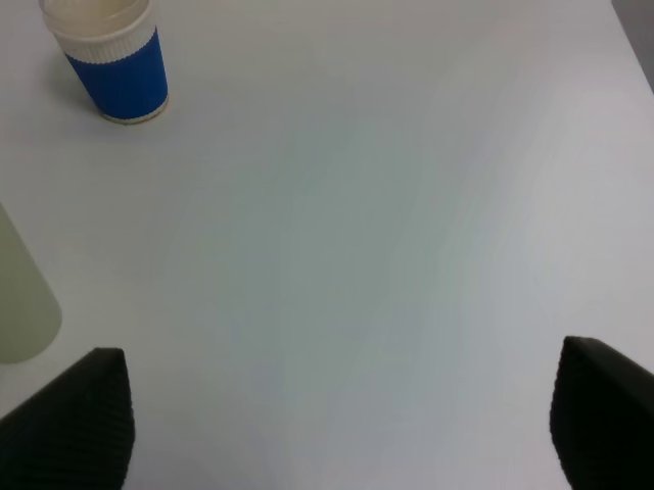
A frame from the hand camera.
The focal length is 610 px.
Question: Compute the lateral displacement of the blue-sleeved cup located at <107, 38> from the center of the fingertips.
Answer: Left 14.7 cm.

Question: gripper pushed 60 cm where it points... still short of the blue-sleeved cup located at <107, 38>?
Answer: No.

